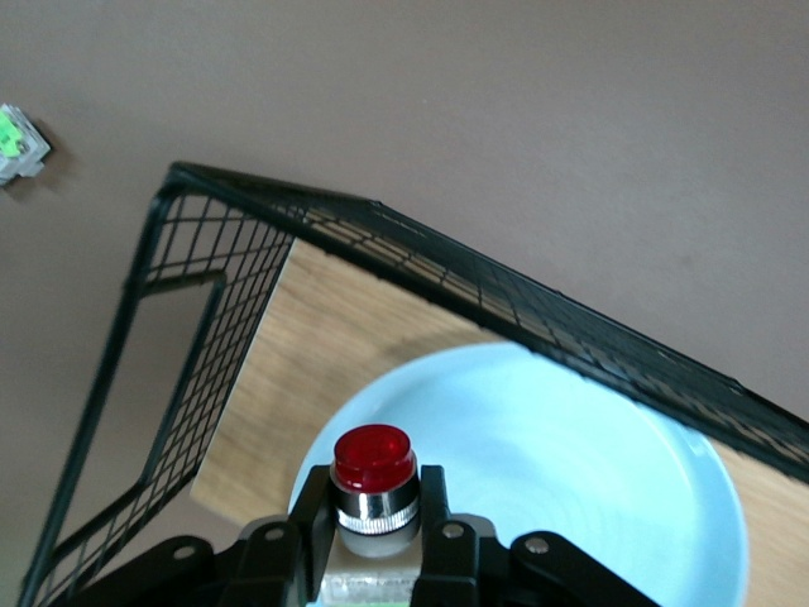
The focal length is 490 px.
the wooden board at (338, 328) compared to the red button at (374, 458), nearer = The red button.
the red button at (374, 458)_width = 1 inch.
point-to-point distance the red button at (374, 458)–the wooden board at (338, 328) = 3 inches.
